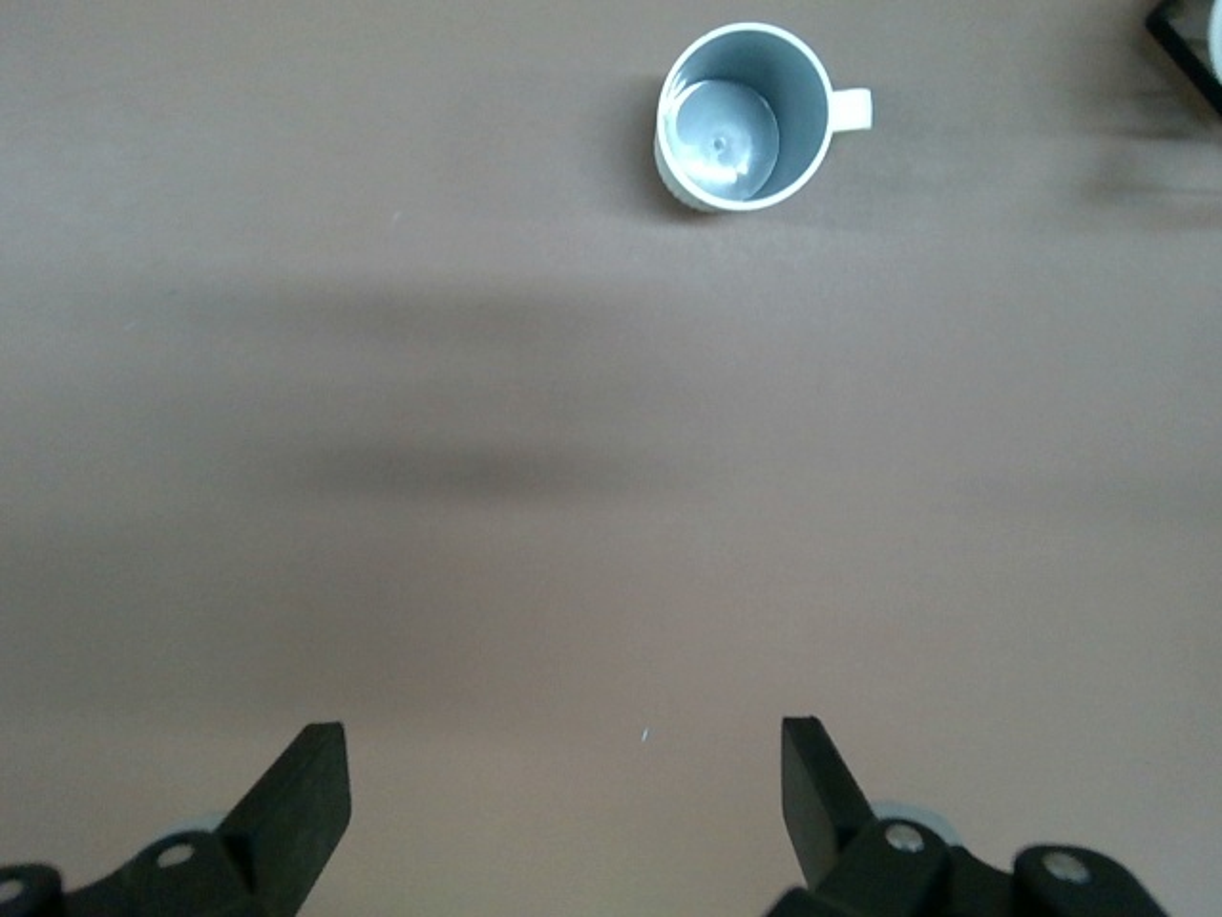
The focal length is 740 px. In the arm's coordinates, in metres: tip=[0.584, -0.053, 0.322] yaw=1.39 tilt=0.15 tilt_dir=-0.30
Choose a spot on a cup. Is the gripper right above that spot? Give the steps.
Cup: pixel (753, 109)
Where the gripper would land: (602, 421)
Gap right in the picture ≈ 0.088 m
Gap up in the picture ≈ 0.184 m
Picture right, in the arm's axes = (cos(yaw), sin(yaw)) = (cos(1.39), sin(1.39)) = (0.180, 0.984)
Picture up, in the arm's axes = (-sin(yaw), cos(yaw)) = (-0.984, 0.180)
Move = gap right × picture right + gap up × picture up = 0.088 × (0.180, 0.984) + 0.184 × (-0.984, 0.180) = (-0.165, 0.120) m
Goal = tip + move = (0.584, -0.053) + (-0.165, 0.120) = (0.419, 0.067) m
Distance to move = √((-0.165)² + 0.120²) = 0.204 m
Lined up (within 0.02 m)? 0.204 ≥ 0.02, so no
